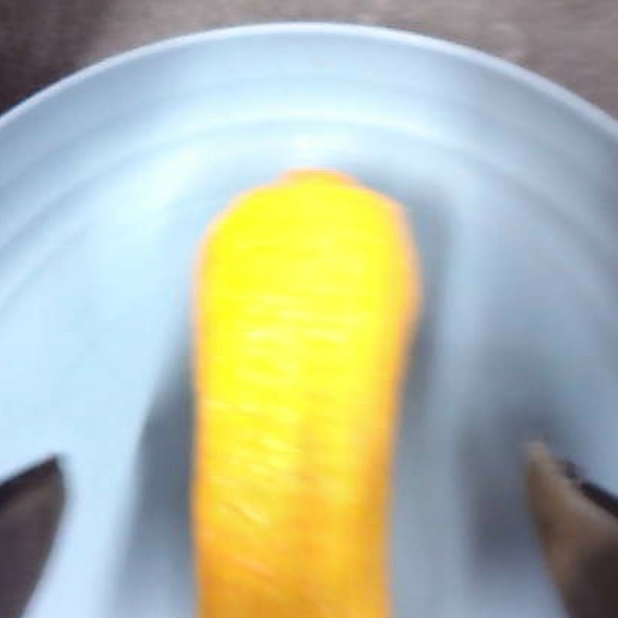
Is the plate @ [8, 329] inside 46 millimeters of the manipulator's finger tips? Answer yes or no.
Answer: no
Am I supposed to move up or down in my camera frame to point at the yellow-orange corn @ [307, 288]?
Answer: Move the hand up.
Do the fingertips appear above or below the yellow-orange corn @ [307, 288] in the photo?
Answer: In the photo, the fingertips are below the yellow-orange corn @ [307, 288].
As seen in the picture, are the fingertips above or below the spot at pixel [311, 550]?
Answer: The fingertips appear above the spot at pixel [311, 550] in the picture.
